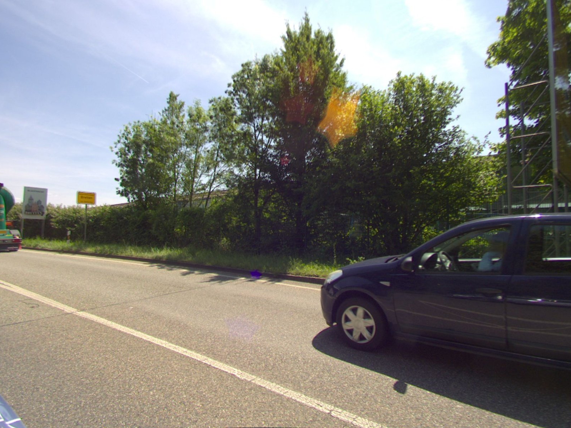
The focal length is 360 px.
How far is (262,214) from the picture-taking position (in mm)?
15027

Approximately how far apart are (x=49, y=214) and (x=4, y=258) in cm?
1120

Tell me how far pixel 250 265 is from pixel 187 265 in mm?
2574

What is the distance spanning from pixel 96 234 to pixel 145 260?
37.6 feet

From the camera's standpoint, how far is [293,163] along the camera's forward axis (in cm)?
1402

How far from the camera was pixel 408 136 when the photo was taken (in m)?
12.0

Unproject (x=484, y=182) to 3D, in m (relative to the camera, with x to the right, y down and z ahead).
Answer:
(5.24, -0.81, 9.71)

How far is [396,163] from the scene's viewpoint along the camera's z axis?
1164 centimetres

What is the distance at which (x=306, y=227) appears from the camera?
13689 mm

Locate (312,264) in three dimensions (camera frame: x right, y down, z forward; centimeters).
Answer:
(81, 146, 1069)

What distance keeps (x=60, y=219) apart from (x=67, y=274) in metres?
17.1

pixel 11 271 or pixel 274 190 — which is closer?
pixel 11 271

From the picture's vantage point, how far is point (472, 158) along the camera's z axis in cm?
1126

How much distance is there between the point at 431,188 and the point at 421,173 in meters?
1.28

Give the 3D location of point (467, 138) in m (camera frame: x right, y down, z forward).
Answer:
(5.28, -2.14, 10.63)

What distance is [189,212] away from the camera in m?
17.7

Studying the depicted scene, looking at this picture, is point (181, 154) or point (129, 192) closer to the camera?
point (181, 154)

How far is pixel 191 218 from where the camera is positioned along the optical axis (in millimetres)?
17510

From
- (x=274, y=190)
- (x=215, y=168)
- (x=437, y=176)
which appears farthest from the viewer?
(x=215, y=168)

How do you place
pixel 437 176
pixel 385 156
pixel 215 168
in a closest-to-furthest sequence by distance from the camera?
pixel 437 176 < pixel 385 156 < pixel 215 168

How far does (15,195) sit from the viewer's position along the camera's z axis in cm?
1815

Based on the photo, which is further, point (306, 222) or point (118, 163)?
point (118, 163)

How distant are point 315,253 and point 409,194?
3.96 meters
